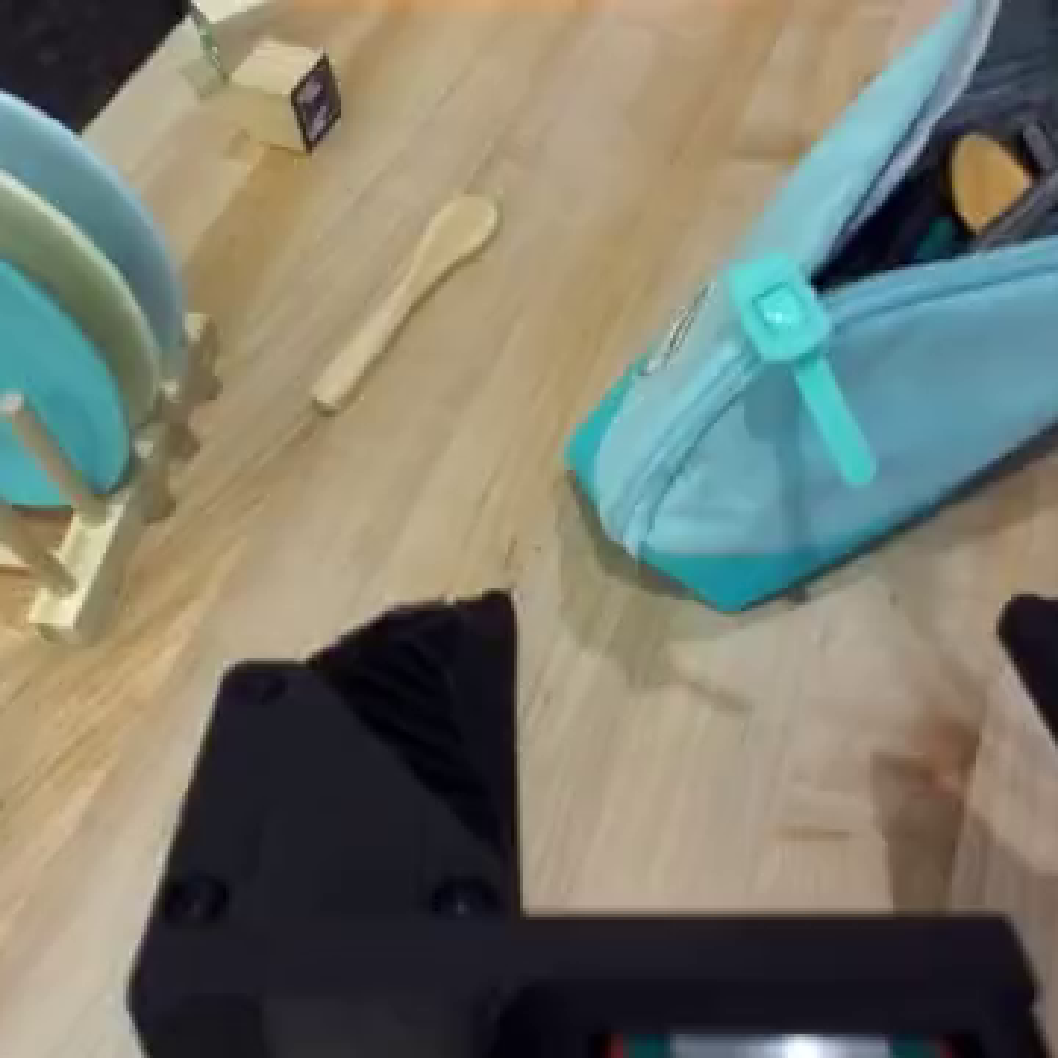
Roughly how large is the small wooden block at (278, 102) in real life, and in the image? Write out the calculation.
Real span ≈ 4.6 cm
Opposite edges: (248, 133), (325, 56)
Apparent span = √((325 - 248)² + (133 - 56)²) = 109 px
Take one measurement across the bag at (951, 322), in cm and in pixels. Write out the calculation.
Real span ≈ 10.4 cm
Opposite edges: (799, 165), (1051, 425)
Apparent span = √((1051 - 799)² + (425 - 165)²) = 362 px
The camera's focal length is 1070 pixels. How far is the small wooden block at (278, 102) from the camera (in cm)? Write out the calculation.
Depth = focal length · real span / apparent span = 1070 · 4.6 / 109 = 45.2 cm
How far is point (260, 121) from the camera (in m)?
0.44
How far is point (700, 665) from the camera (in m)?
0.31
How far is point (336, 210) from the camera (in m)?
0.43
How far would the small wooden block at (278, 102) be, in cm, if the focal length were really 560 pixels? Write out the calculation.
Depth = focal length · real span / apparent span = 560 · 4.6 / 109 = 23.6 cm
